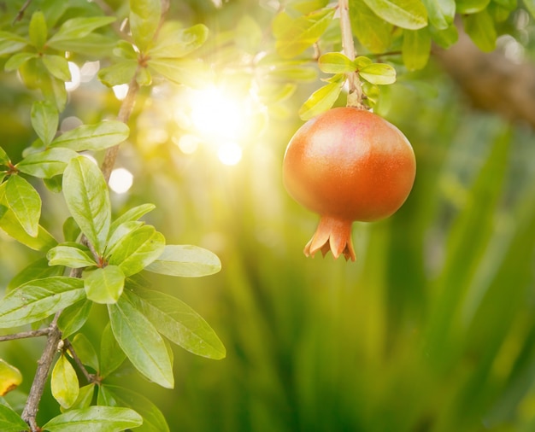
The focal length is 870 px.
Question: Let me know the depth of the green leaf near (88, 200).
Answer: about 46.0 centimeters

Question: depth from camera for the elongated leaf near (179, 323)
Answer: about 46.0 centimeters

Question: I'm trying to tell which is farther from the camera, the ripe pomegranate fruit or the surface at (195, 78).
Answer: the surface at (195, 78)

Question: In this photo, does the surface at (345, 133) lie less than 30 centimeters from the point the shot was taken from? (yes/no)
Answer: no

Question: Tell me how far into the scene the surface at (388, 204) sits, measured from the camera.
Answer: about 45.7 centimeters

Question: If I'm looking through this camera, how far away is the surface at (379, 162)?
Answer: about 44.6 centimeters

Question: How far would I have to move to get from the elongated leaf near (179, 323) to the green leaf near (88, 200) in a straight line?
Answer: about 8.1 centimeters

